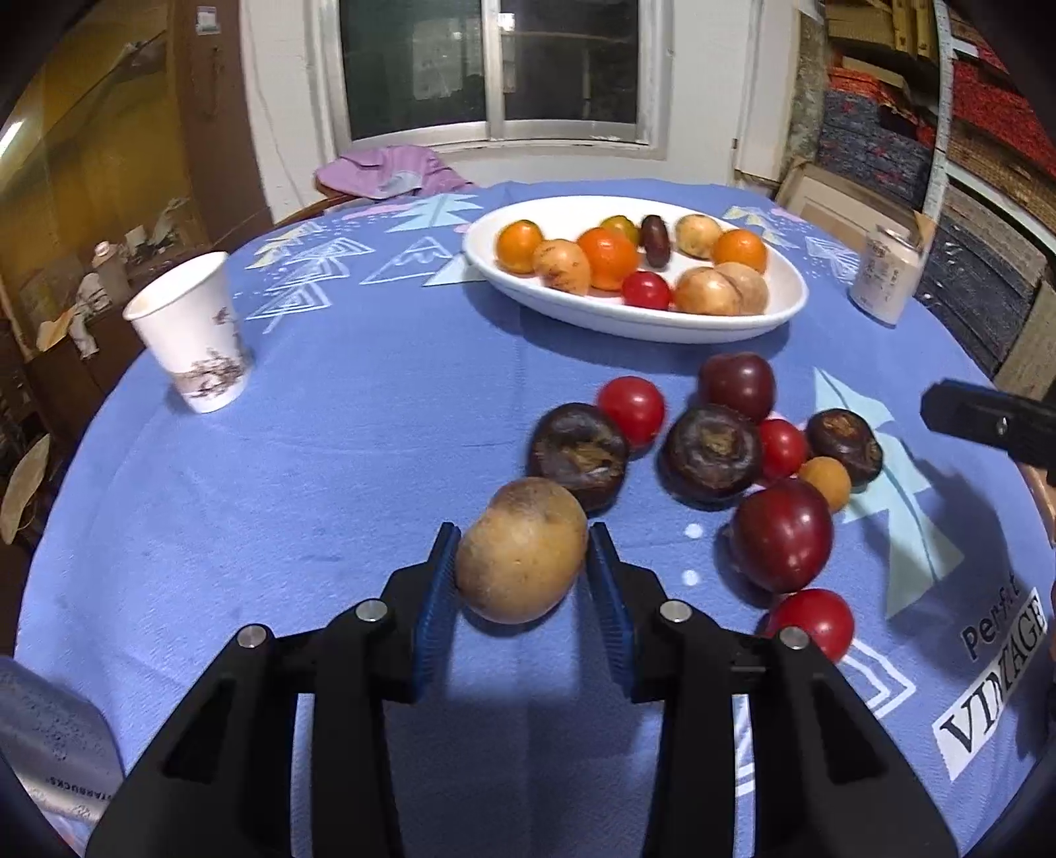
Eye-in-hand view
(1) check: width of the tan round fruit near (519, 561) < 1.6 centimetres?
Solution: no
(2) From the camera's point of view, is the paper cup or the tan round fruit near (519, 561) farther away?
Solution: the paper cup
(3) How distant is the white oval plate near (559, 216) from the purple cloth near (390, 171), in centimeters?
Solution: 79.3 centimetres
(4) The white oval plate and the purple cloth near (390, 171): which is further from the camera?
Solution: the purple cloth
